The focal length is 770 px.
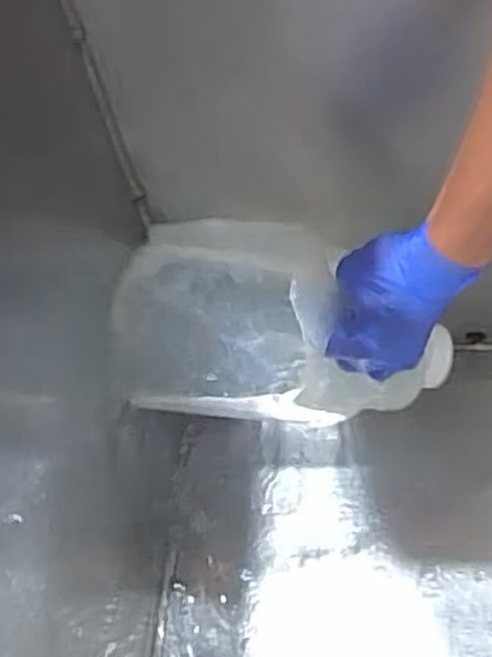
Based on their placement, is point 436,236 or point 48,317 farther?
point 48,317

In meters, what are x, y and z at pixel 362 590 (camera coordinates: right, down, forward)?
(0.105, 0.234, 0.681)

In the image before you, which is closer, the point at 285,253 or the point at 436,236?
the point at 436,236

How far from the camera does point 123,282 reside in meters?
0.616

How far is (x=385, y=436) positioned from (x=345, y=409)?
13.7 cm

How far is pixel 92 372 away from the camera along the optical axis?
61.3cm

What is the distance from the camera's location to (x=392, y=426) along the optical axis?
2.473ft

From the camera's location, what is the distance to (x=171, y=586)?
69.6 centimetres

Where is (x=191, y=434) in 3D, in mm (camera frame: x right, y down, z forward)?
(-53, 107, 770)

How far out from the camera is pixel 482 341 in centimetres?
78.8

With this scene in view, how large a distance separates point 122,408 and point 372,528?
0.260 m

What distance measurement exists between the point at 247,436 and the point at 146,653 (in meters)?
0.219

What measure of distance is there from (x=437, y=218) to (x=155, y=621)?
0.434 meters

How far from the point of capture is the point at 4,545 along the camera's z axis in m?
1.066

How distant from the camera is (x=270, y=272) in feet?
2.176

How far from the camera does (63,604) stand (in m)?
0.871

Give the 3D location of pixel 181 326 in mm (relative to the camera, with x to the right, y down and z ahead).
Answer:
(-52, -1, 625)

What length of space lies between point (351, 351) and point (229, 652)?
30.0cm

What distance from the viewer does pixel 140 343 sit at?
2.015 feet

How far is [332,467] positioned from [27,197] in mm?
372
